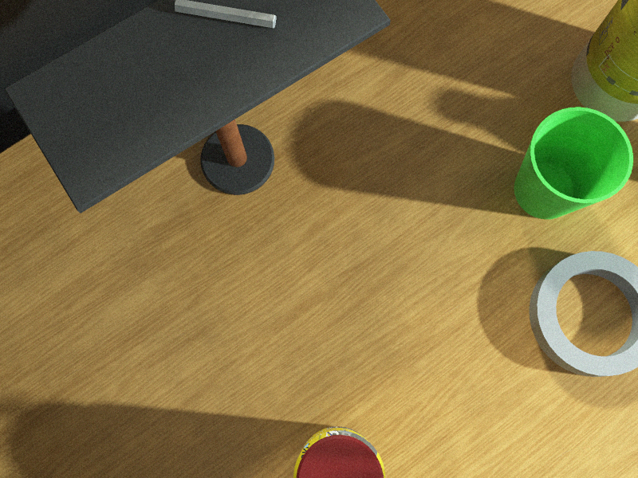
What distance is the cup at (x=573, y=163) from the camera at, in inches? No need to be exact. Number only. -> 24
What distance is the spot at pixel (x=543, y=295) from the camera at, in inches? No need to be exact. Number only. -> 23
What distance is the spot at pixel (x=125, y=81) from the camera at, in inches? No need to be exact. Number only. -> 17
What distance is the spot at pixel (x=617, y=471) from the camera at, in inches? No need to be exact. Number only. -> 23
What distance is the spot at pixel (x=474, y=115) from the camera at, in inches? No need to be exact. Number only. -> 26
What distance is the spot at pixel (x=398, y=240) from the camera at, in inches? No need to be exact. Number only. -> 25
